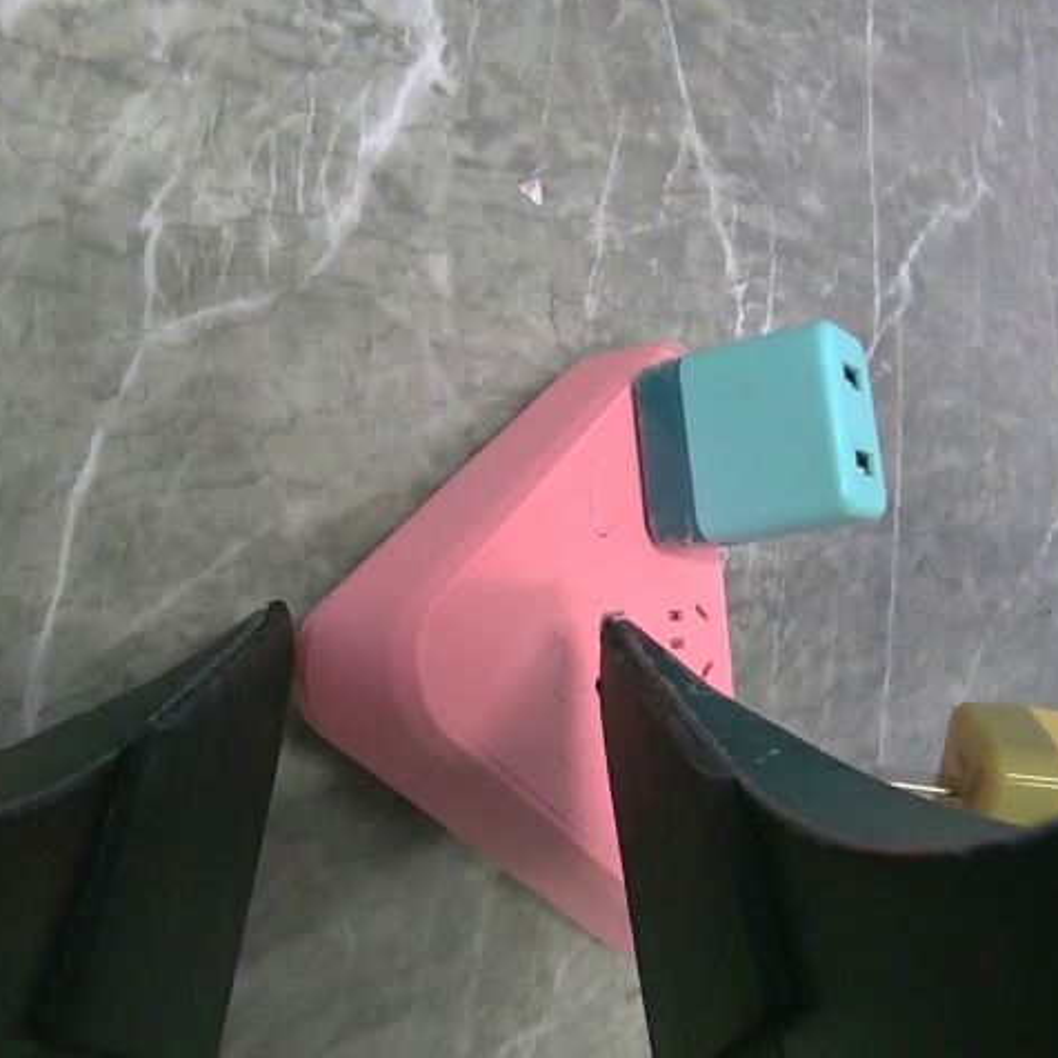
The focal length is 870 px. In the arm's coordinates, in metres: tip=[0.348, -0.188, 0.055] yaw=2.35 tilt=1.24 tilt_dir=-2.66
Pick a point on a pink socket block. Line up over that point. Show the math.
Pink socket block: pixel (450, 667)
Going straight down, the gripper lands at: (444, 633)
Offset right in the picture ≈ -0.005 m
Offset up in the picture ≈ -0.006 m
Picture right, in the arm's axes = (cos(yaw), sin(yaw)) = (cos(2.35), sin(2.35)) = (-0.703, 0.711)
Picture up, in the arm's axes = (-sin(yaw), cos(yaw)) = (-0.711, -0.703)
Move = offset right × picture right + offset up × picture up = -0.005 × (-0.703, 0.711) + (-0.006) × (-0.711, -0.703) = (0.008, 0.001) m
Target = tip + move = (0.348, -0.188) + (0.008, 0.001) = (0.356, -0.187) m
Length of the move = √(0.008² + 0.001²) = 0.008 m
Already lined up (within 0.02 m)? 0.008 < 0.02, so yes
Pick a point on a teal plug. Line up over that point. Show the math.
Teal plug: pixel (756, 430)
Going straight down, the gripper lands at: (444, 633)
Offset right in the picture ≈ 0.057 m
Offset up in the picture ≈ 0.043 m
Picture right, in the arm's axes = (cos(yaw), sin(yaw)) = (cos(2.35), sin(2.35)) = (-0.703, 0.711)
Picture up, in the arm's axes = (-sin(yaw), cos(yaw)) = (-0.711, -0.703)
Move = offset right × picture right + offset up × picture up = 0.057 × (-0.703, 0.711) + 0.043 × (-0.711, -0.703) = (-0.071, 0.010) m
Target = tip + move = (0.348, -0.188) + (-0.071, 0.010) = (0.277, -0.178) m
Length of the move = √((-0.071)² + 0.010²) = 0.072 m
Already lined up (within 0.02 m)? 0.072 ≥ 0.02, so no
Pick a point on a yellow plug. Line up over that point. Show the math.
Yellow plug: pixel (1019, 763)
Going straight down, the gripper lands at: (444, 633)
Offset right in the picture ≈ 0.088 m
Offset up in the picture ≈ -0.021 m
Picture right, in the arm's axes = (cos(yaw), sin(yaw)) = (cos(2.35), sin(2.35)) = (-0.703, 0.711)
Picture up, in the arm's axes = (-sin(yaw), cos(yaw)) = (-0.711, -0.703)
Move = offset right × picture right + offset up × picture up = 0.088 × (-0.703, 0.711) + (-0.021) × (-0.711, -0.703) = (-0.047, 0.077) m
Target = tip + move = (0.348, -0.188) + (-0.047, 0.077) = (0.301, -0.111) m
Length of the move = √((-0.047)² + 0.077²) = 0.090 m
Already lined up (within 0.02 m)? 0.090 ≥ 0.02, so no
